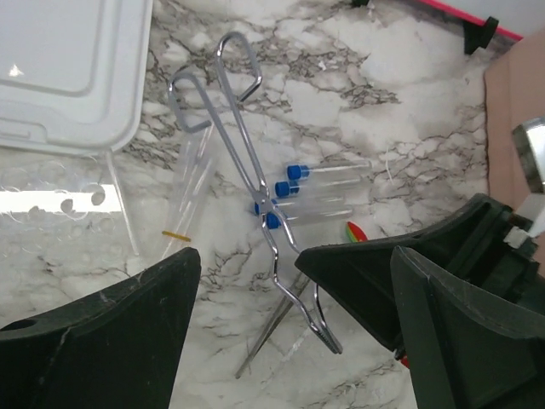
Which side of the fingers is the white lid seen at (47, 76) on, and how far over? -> 0.17m to the left
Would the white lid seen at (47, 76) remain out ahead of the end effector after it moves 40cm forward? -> no
